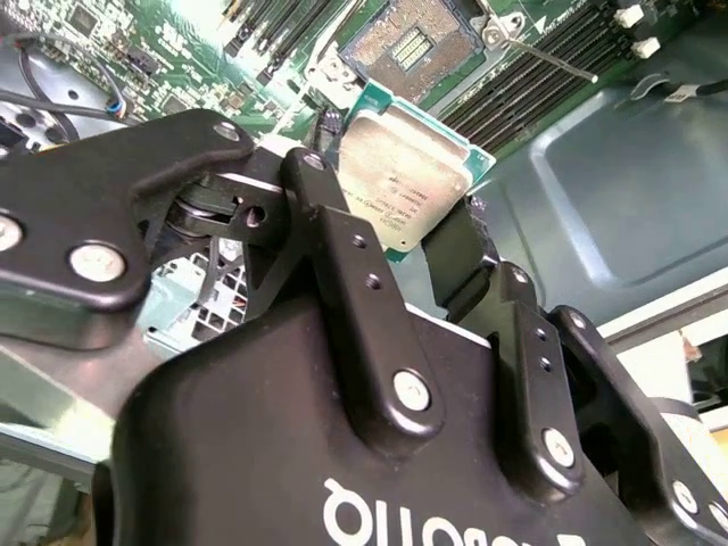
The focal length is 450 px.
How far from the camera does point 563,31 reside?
230 millimetres

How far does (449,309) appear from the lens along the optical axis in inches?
5.45

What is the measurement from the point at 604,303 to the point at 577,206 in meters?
0.064

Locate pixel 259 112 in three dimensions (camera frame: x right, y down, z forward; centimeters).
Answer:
(-5.9, -9.3, 26.2)

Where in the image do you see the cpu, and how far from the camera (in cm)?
[404, 183], 14.7 cm

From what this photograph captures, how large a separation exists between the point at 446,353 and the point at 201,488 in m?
0.054

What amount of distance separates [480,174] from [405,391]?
0.339 ft

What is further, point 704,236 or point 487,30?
point 487,30

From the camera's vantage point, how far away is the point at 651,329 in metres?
0.170

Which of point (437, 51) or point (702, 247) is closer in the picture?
point (702, 247)

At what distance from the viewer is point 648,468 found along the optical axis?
0.092 m

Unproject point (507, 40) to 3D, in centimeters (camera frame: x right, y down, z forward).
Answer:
(7.6, -11.9, 23.1)

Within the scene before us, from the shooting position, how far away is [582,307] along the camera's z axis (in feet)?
0.613

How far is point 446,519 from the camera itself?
2.48 inches

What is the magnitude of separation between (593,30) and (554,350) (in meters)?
0.205

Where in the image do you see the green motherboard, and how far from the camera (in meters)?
(183, 47), 0.238 meters

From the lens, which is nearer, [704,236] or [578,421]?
[578,421]

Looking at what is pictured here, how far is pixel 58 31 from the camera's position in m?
0.235

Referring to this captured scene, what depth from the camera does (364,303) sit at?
3.05 inches
